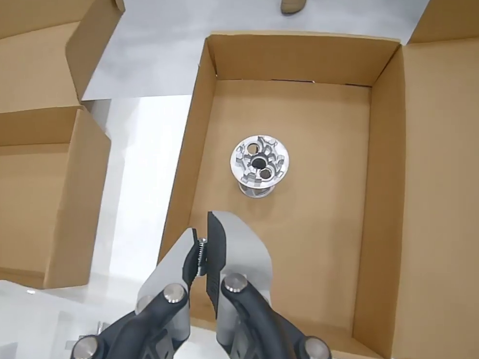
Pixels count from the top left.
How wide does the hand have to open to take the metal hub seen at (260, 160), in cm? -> ~5.8 cm.
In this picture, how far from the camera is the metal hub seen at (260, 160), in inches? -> ~9.7 in.
